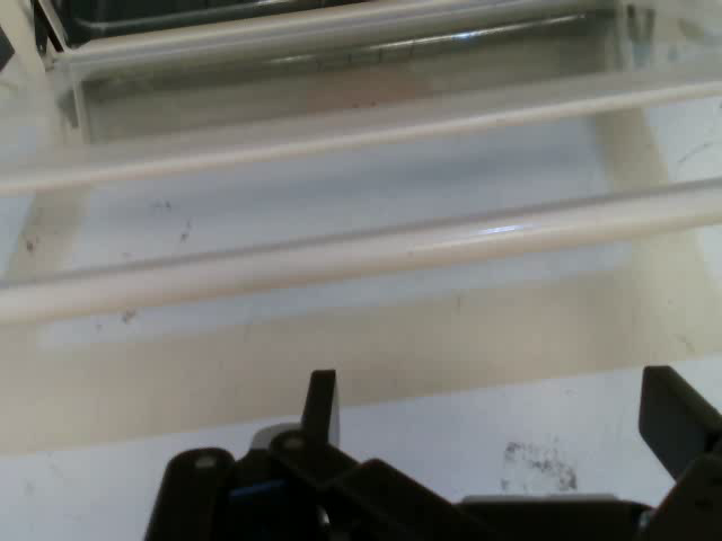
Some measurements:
Q: Is the spot at pixel [470, 371] further back in the scene than the oven door at [340, 192]? Reply YES or NO.
A: NO.
Q: Ranking the spot at pixel [85, 450] and the spot at pixel [197, 40] by distance from the camera, which comes out farther? Reply in plain English.
A: The spot at pixel [197, 40] is the farther one.
Q: The spot at pixel [86, 334] — depth (centimetres)? Reply in plain English.
A: 38 cm, roughly.
Q: How far back from the lens is the spot at pixel [366, 223] (centimetres)? Reply in plain English.
A: It's roughly 42 cm from the lens.
